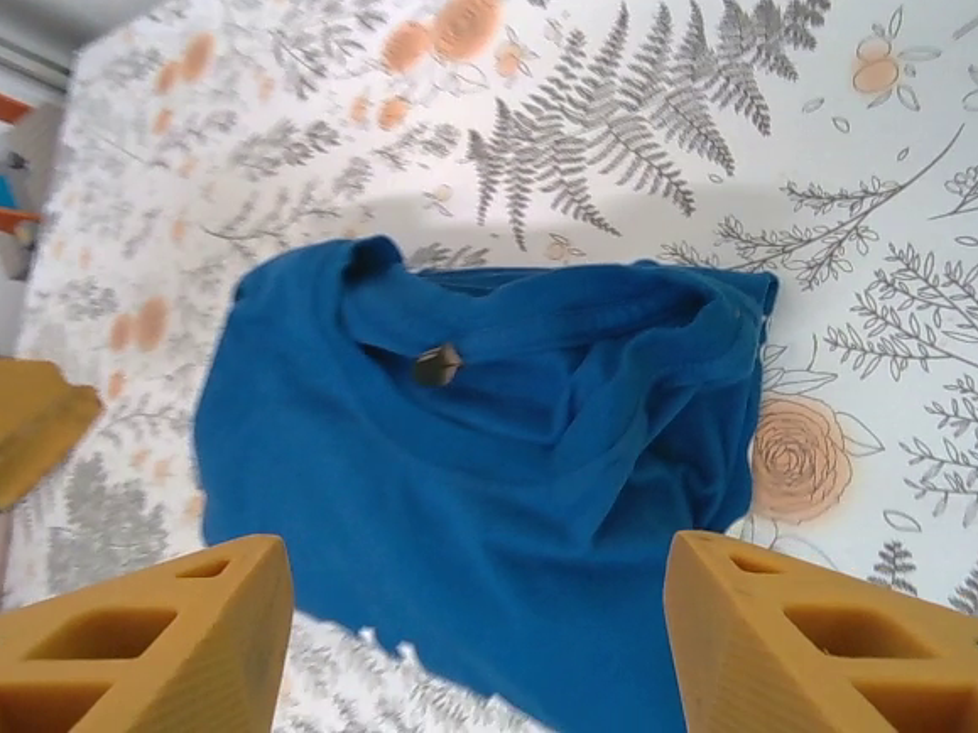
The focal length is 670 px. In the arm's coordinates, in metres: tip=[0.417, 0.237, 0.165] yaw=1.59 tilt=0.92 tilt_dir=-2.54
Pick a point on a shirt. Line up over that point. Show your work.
Shirt: pixel (490, 482)
Spot straight below the gripper: (760, 533)
Error right in the picture ≈ -0.063 m
Error up in the picture ≈ 0.017 m
Picture right, in the arm's axes = (cos(yaw), sin(yaw)) = (cos(1.59), sin(1.59)) = (-0.019, 1.000)
Picture up, in the arm's axes = (-sin(yaw), cos(yaw)) = (-1.000, -0.019)
Move = error right × picture right + error up × picture up = -0.063 × (-0.019, 1.000) + 0.017 × (-1.000, -0.019) = (-0.016, -0.063) m
Goal = tip + move = (0.417, 0.237) + (-0.016, -0.063) = (0.401, 0.174) m
Distance to move = √((-0.016)² + (-0.063)²) = 0.065 m
Lined up before moving (within 0.02 m)? 0.065 ≥ 0.02, so no
